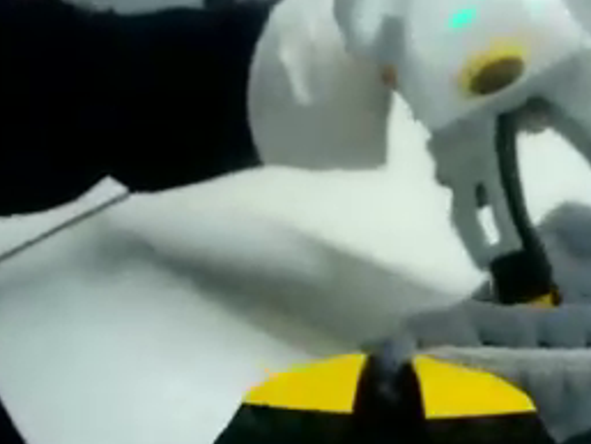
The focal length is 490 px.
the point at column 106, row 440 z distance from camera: 254 millimetres.
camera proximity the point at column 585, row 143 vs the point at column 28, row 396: The point at column 585, row 143.
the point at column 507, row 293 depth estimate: 207 millimetres.
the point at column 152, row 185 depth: 341 millimetres.
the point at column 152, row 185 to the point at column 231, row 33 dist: 122 millimetres.
